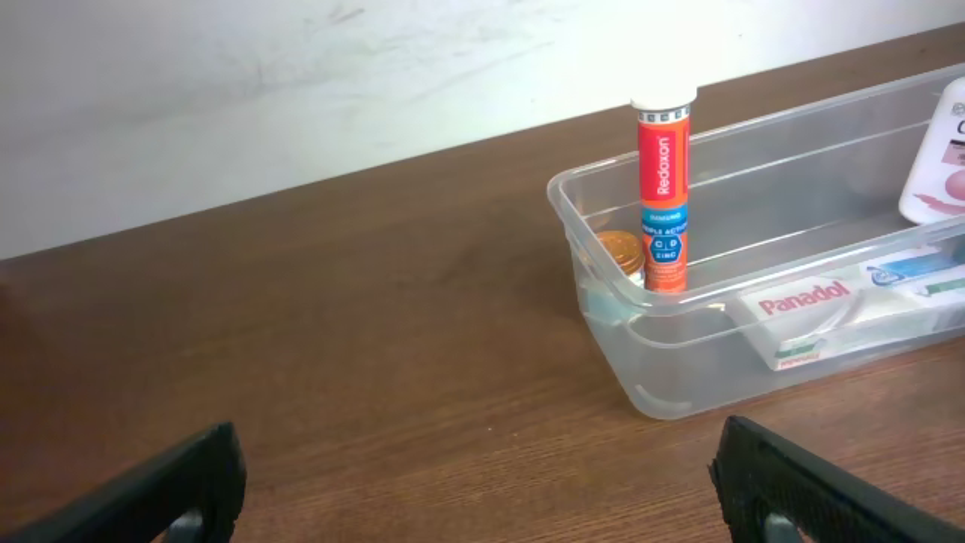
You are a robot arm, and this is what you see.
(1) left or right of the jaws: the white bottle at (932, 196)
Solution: For the white bottle at (932, 196), it's right.
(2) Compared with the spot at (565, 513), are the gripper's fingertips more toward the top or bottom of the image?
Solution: The gripper's fingertips are closer to the top edge than the spot at (565, 513).
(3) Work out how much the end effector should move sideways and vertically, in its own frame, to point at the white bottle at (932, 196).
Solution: Move 30.3 centimeters right and 2.6 centimeters down.
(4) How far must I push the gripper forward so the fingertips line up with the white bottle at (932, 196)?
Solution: About 24.7 centimeters along the axis.
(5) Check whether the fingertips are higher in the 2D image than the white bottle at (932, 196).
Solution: No.
